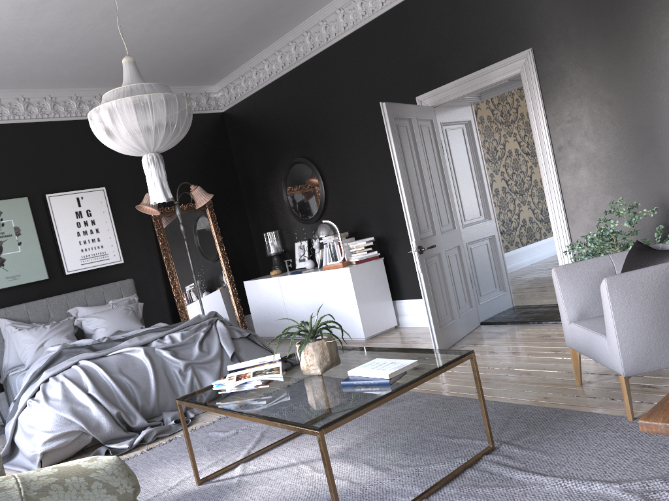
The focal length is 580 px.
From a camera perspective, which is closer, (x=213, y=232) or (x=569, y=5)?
(x=569, y=5)

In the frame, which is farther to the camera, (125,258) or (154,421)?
(125,258)

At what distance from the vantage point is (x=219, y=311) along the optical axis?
8590mm

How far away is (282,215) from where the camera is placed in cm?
852

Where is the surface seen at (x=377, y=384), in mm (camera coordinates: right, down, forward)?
(210, 601, 2838)

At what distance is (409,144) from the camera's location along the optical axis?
18.1 feet

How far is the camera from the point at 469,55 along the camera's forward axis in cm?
562

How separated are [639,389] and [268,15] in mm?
5458

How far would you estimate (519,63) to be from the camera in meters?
5.24

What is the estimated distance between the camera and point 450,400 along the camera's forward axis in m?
4.07

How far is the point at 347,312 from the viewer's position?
681 cm

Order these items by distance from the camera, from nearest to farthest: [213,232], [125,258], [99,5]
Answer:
[99,5]
[125,258]
[213,232]

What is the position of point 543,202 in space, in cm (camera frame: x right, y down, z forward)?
(377, -107, 1044)

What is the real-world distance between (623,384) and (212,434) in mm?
2948

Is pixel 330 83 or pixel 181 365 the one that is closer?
pixel 181 365

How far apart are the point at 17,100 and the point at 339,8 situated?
4.15 meters

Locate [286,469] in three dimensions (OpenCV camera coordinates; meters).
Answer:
(-0.29, 1.26, 3.50)

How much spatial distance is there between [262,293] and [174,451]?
394cm

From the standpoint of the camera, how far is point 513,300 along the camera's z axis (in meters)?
6.66

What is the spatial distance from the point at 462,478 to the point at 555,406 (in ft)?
3.28

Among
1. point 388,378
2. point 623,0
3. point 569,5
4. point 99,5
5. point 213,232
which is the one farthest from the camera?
point 213,232

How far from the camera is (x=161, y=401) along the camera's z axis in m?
5.15

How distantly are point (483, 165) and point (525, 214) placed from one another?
3.84 meters
